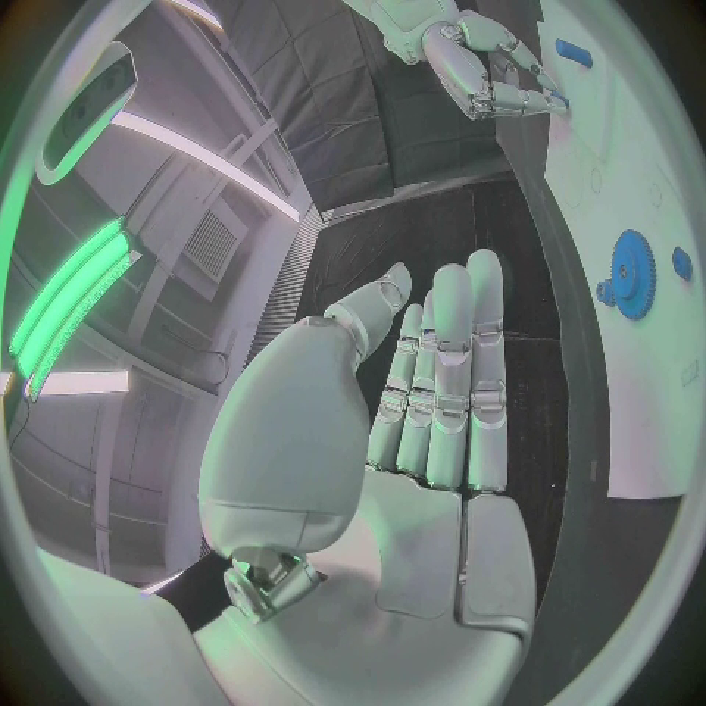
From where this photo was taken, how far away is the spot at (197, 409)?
48.7 inches.
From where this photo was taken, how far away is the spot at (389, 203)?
45.0 inches.
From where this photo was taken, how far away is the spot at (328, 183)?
46.3 inches.
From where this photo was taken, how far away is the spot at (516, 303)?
24.9 inches.
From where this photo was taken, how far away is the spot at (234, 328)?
57.9 inches.
